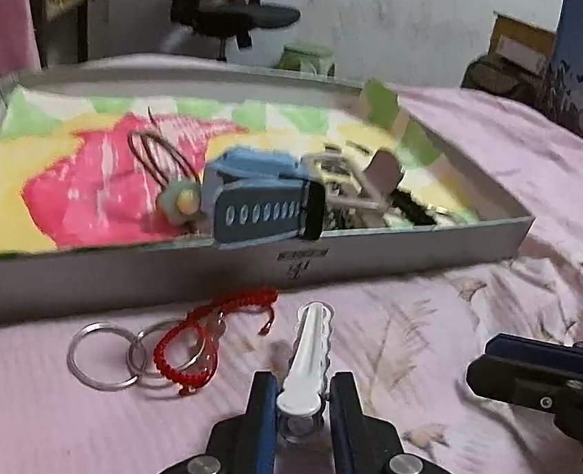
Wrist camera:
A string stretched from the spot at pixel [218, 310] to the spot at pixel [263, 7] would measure 180 centimeters.
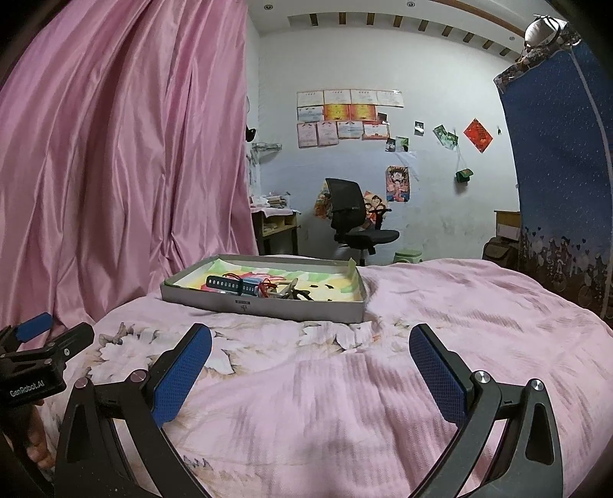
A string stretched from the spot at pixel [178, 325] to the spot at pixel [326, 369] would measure 18 centimeters.
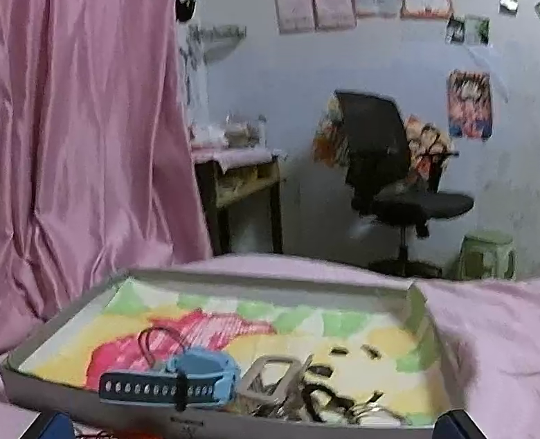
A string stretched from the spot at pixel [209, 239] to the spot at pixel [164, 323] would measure 72 centimeters.
